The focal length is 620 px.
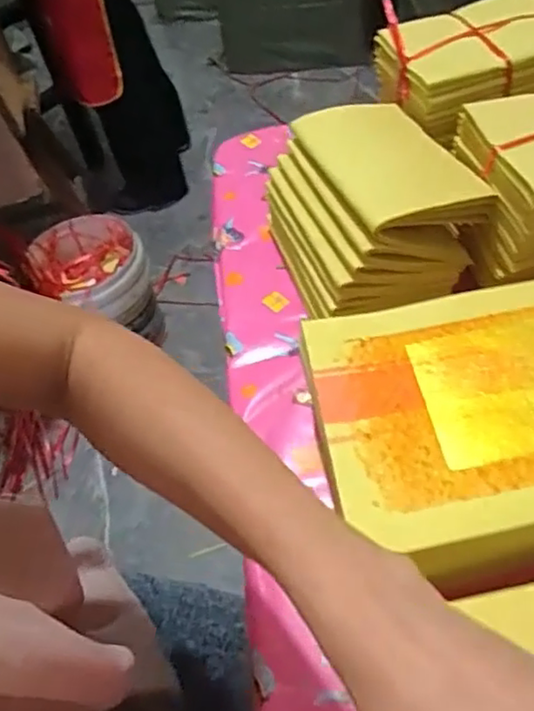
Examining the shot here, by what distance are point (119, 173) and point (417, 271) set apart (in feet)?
4.98

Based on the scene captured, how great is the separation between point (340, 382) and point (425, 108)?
0.951 ft

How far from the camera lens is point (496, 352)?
0.39 m

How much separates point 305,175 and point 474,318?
20.1cm

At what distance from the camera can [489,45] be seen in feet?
1.71

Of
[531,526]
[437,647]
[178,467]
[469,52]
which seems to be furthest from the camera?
[469,52]

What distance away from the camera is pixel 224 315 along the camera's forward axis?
56.6cm

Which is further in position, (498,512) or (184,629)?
(184,629)

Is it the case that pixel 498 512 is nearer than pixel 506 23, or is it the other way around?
pixel 498 512

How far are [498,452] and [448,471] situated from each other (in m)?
0.03

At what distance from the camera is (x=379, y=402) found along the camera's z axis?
38.1cm

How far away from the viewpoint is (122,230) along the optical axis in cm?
140.6

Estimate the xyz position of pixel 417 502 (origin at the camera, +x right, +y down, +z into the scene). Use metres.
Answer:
(0.084, 0.080, 0.343)

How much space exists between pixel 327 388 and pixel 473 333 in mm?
107

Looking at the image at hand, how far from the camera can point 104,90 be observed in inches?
58.87

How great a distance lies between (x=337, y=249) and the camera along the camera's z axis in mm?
476

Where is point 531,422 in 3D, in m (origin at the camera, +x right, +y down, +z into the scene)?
(0.157, 0.039, 0.359)

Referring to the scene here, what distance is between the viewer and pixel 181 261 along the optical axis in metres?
1.64

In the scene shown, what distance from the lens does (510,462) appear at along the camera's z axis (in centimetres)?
34.8

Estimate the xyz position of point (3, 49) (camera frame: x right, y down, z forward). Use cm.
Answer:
(-59.3, -69.4, 139.3)

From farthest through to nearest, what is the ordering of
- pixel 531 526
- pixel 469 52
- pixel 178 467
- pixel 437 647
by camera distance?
1. pixel 469 52
2. pixel 531 526
3. pixel 178 467
4. pixel 437 647

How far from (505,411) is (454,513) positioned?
72mm

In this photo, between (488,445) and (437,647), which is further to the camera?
(488,445)
